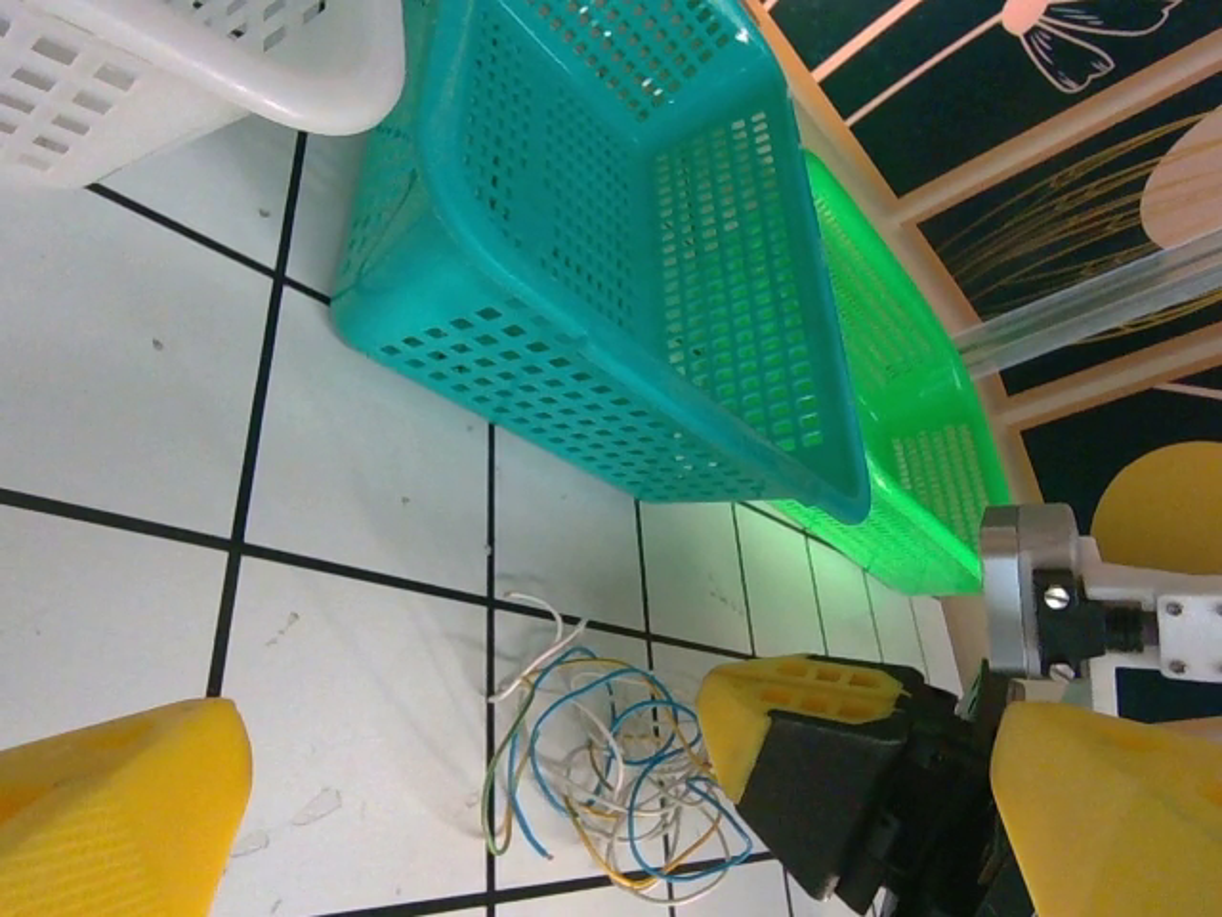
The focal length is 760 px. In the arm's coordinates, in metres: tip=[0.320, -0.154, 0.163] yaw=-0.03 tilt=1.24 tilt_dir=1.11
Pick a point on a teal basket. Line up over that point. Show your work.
Teal basket: at (583, 239)
Going straight down, the gripper lands at: (108, 832)
Error right in the image: about 0.139 m
Error up in the image: about 0.317 m
Image right, in the arm's axes = (cos(yaw), sin(yaw)) = (cos(-0.03), sin(-0.03)) = (1.000, -0.030)
Image up, in the arm's axes = (-sin(yaw), cos(yaw)) = (0.030, 1.000)
Move = error right * image right + error up * image up = 0.139 * (1.000, -0.030) + 0.317 * (0.030, 1.000) = (0.149, 0.313) m
New position = tip + move = (0.320, -0.154) + (0.149, 0.313) = (0.469, 0.159) m
Length of the move = sqrt(0.149^2 + 0.313^2) = 0.347 m
Lined up before moving (within 0.02 m)? 0.347 >= 0.02, so no
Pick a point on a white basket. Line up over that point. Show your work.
White basket: at (107, 81)
Going straight down, the gripper lands at: (108, 832)
Error right in the image: about -0.076 m
Error up in the image: about 0.127 m
Image right, in the arm's axes = (cos(yaw), sin(yaw)) = (cos(-0.03), sin(-0.03)) = (1.000, -0.030)
Image up, in the arm's axes = (-sin(yaw), cos(yaw)) = (0.030, 1.000)
Move = error right * image right + error up * image up = -0.076 * (1.000, -0.030) + 0.127 * (0.030, 1.000) = (-0.072, 0.129) m
New position = tip + move = (0.320, -0.154) + (-0.072, 0.129) = (0.248, -0.025) m
Length of the move = sqrt((-0.072)^2 + 0.129^2) = 0.148 m
Lined up before moving (within 0.02 m)? 0.148 >= 0.02, so no
